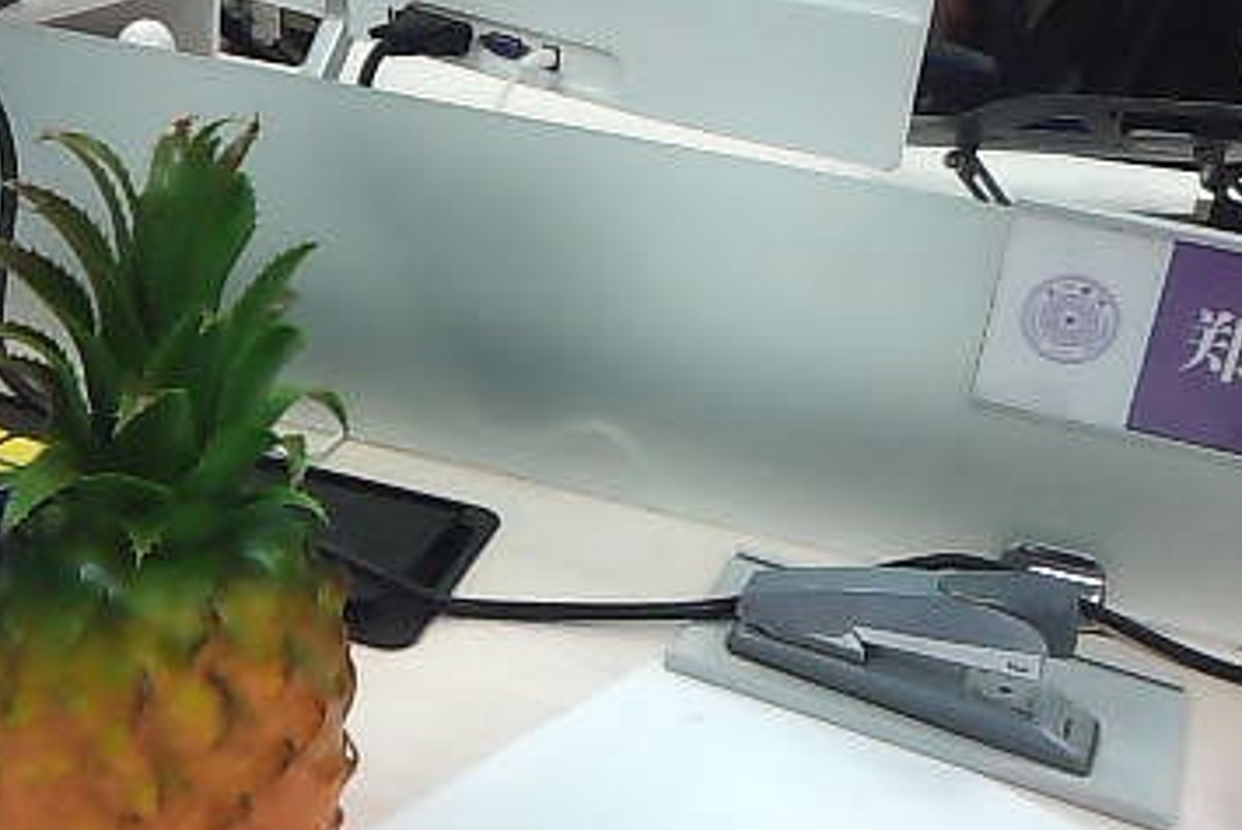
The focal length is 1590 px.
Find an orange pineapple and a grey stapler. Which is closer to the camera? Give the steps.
Orange pineapple: pixel (159, 758), depth ≈ 38.3 cm
Grey stapler: pixel (946, 649), depth ≈ 56.0 cm
Depths: 38.3 < 56.0
Closer to the camera: orange pineapple
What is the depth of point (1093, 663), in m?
0.615
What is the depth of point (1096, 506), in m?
0.639
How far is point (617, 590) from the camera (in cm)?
63.1
